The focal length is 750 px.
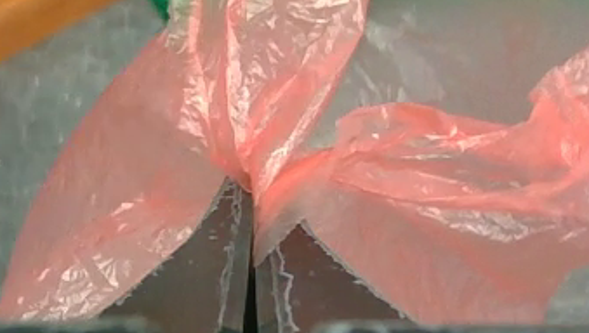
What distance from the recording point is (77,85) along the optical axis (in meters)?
0.554

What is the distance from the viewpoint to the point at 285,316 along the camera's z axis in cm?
8.0

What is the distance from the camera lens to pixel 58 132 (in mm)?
531

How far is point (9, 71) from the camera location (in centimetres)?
56.0
